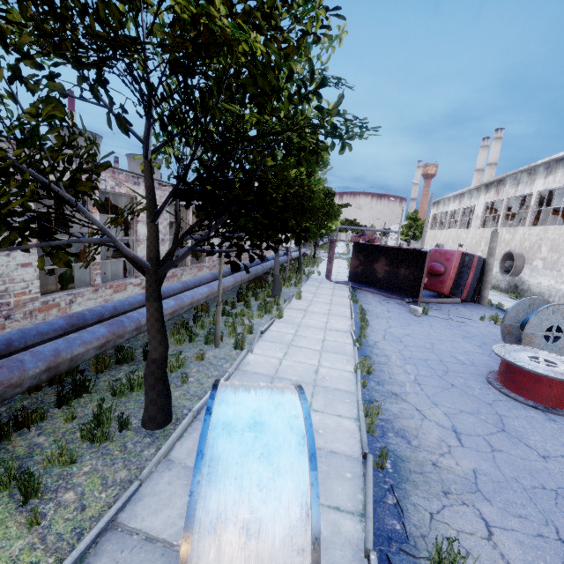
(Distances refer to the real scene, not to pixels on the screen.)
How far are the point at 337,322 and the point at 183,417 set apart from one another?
295 inches

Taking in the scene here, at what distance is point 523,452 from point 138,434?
685cm

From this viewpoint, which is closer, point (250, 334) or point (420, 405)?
point (420, 405)

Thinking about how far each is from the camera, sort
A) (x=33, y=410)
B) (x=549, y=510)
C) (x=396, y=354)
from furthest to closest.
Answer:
(x=396, y=354)
(x=33, y=410)
(x=549, y=510)

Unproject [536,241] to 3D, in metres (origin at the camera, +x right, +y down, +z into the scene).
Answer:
(18.31, -2.89, 20.31)

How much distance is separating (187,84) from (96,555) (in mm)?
5044

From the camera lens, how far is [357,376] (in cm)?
708

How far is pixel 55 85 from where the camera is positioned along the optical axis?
262 centimetres

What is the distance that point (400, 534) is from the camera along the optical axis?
11.6ft

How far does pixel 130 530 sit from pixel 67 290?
7497 mm

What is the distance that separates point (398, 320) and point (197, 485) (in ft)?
40.5

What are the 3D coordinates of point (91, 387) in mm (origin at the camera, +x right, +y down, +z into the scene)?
(-3970, 2191, 5867)

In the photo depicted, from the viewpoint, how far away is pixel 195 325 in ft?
32.2

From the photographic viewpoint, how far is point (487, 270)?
17.4 m

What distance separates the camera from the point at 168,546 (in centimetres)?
316

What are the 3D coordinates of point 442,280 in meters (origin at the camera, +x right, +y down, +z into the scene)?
(10.01, -0.08, 17.55)

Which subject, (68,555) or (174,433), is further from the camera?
(174,433)

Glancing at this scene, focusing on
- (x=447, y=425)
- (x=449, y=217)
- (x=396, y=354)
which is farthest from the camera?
(x=449, y=217)

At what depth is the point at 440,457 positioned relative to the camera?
4.85 meters

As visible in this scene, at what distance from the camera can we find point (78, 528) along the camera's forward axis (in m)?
3.26

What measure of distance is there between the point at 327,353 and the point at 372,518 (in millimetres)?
5061

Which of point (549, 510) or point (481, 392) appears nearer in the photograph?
point (549, 510)

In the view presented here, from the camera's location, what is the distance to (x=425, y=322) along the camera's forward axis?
12.7 meters
